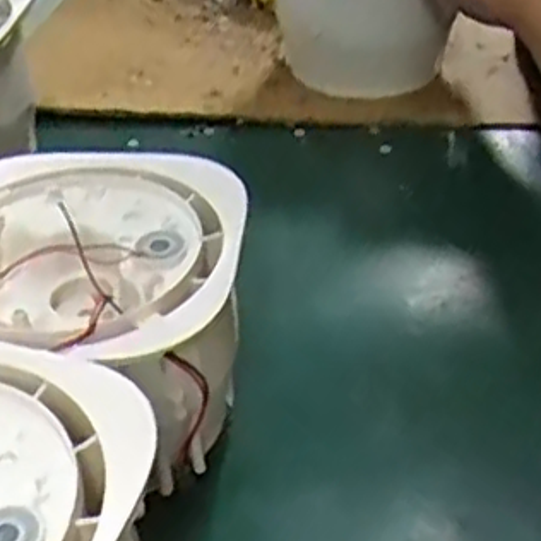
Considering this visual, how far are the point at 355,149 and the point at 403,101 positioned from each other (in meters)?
0.055

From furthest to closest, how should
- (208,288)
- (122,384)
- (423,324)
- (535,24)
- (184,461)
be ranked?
(535,24) → (423,324) → (184,461) → (208,288) → (122,384)

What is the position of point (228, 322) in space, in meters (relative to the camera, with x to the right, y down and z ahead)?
(-0.018, 0.023, 0.422)

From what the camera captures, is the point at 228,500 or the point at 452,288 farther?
the point at 452,288

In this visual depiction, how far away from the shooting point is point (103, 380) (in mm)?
318

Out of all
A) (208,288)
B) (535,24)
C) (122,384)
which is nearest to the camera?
(122,384)

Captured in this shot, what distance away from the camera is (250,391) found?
1.518 feet

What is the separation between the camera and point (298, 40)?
0.715m

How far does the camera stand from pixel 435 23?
27.61 inches

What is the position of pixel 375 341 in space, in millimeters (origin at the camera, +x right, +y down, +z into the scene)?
(54, 37, 490)

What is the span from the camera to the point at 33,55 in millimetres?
767

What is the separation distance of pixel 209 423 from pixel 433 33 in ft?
1.306

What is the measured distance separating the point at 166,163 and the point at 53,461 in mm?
185

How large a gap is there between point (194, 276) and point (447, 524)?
14.6 centimetres

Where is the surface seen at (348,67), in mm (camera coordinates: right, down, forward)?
(57, -149, 713)

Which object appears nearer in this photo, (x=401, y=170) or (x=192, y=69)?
(x=401, y=170)

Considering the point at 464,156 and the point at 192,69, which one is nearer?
the point at 464,156

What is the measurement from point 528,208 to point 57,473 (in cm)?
36.7

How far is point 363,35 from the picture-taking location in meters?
0.693

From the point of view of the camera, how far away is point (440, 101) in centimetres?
68.0

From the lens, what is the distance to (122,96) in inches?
28.15

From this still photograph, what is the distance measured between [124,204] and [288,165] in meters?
0.247

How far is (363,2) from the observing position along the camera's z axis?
669 millimetres
